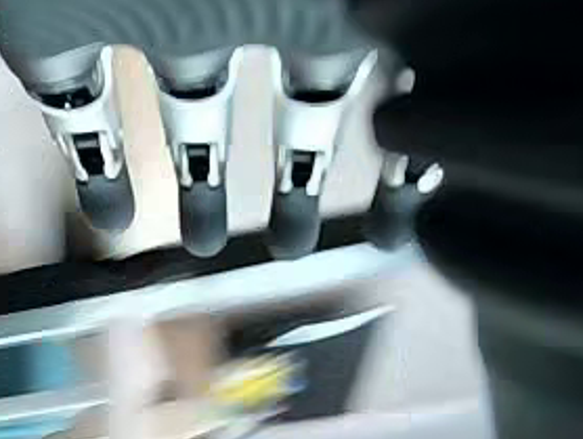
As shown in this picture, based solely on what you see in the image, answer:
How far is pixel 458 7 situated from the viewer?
0.179ft

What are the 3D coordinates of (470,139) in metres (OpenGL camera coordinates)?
(0.015, 0.006, -0.056)

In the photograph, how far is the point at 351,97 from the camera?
0.153 metres

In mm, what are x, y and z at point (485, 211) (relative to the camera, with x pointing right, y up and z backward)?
(17, 1, -60)

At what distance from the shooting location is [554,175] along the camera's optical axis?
0.052m

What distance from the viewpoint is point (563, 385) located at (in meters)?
0.061

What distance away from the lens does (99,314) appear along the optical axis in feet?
1.080

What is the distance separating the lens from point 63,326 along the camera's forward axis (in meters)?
0.336

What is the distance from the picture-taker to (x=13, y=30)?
8.7 cm

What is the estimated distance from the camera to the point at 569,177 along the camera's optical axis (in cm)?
5.1

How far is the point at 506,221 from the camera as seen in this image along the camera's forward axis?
5.9 centimetres

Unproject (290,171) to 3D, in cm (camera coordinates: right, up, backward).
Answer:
(0.0, 1.2, -17.8)

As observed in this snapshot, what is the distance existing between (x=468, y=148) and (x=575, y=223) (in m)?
0.011
